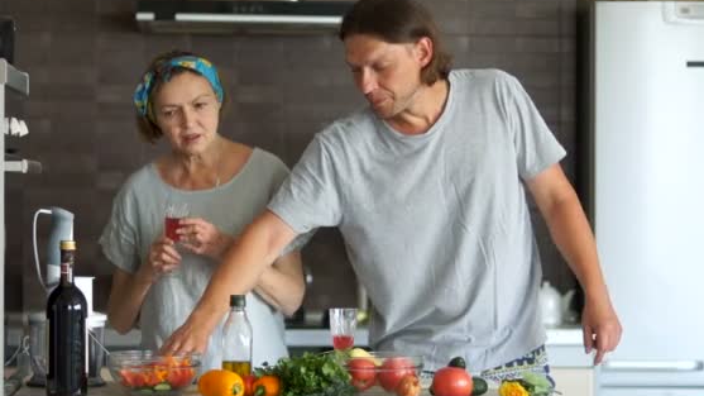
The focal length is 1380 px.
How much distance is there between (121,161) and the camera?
5153 millimetres

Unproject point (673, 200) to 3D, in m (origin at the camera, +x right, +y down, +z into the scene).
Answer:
(1.12, 0.01, 4.83)

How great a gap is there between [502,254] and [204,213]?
26.9 inches

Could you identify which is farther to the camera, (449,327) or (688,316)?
(688,316)

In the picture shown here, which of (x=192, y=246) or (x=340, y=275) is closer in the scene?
(x=192, y=246)

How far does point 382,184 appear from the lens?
9.43 ft

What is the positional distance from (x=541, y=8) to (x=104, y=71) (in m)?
1.66

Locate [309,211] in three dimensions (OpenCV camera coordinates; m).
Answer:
(-0.09, 0.03, 2.90)

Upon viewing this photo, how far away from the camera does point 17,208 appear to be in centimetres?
267

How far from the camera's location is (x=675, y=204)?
4.83 meters

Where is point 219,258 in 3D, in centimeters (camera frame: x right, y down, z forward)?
(-29, 13, 297)

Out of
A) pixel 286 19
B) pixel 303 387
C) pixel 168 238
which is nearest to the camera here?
pixel 303 387

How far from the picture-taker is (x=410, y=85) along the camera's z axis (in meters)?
2.82

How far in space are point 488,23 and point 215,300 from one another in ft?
8.95

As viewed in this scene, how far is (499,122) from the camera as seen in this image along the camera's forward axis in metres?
2.87

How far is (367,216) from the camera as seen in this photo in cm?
288

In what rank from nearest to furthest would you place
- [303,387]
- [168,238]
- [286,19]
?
[303,387] → [168,238] → [286,19]

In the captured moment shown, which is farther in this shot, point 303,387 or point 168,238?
point 168,238

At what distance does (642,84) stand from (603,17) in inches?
10.7

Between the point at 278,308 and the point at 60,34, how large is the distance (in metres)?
2.39

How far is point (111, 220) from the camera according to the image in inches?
125

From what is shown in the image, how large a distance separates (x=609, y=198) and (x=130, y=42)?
1.85 metres

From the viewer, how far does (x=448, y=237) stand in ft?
9.41
